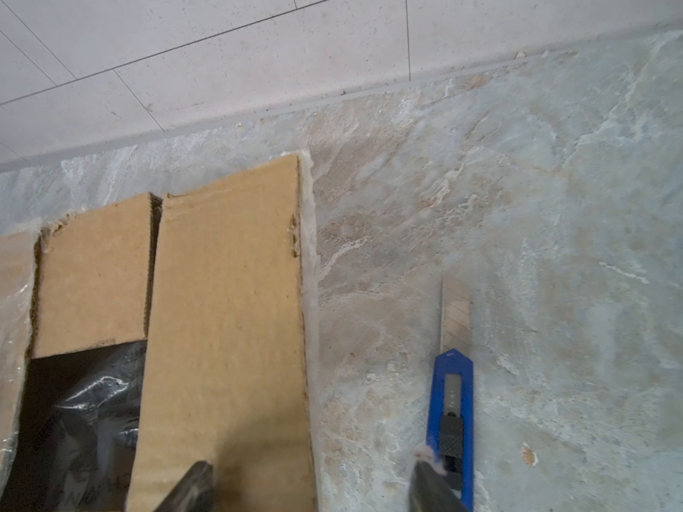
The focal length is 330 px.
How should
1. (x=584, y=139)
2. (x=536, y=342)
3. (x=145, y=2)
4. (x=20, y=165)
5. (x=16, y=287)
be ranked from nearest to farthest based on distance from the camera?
(x=16, y=287), (x=536, y=342), (x=584, y=139), (x=145, y=2), (x=20, y=165)

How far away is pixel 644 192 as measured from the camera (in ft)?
0.846

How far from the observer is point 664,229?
24.5cm

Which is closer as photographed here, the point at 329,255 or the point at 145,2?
the point at 329,255

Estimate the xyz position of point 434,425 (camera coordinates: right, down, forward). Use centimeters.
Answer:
(5.8, 10.2, 21.1)

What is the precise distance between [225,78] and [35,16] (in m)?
0.198

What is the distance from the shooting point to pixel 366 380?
0.241 m

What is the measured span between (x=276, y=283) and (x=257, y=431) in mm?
43

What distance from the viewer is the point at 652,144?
27.2 cm

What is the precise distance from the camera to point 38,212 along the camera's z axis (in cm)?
43.4

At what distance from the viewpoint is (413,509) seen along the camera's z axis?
8.1 centimetres

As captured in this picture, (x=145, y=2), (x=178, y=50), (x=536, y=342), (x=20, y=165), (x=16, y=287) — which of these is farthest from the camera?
(x=20, y=165)

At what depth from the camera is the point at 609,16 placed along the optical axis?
12.96 inches

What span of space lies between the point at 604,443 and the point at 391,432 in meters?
0.120

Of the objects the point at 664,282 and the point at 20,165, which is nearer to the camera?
the point at 664,282

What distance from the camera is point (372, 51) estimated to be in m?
0.363

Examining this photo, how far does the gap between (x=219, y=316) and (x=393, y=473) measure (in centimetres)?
17.3

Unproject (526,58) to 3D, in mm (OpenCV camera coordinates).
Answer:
(160, -160, 334)

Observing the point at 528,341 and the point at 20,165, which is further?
the point at 20,165

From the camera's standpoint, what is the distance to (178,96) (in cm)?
42.0

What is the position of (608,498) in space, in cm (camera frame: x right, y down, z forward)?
(14.6, 12.5, 18.8)

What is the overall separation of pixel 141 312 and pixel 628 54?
1.289 feet

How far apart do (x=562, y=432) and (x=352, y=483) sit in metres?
0.132
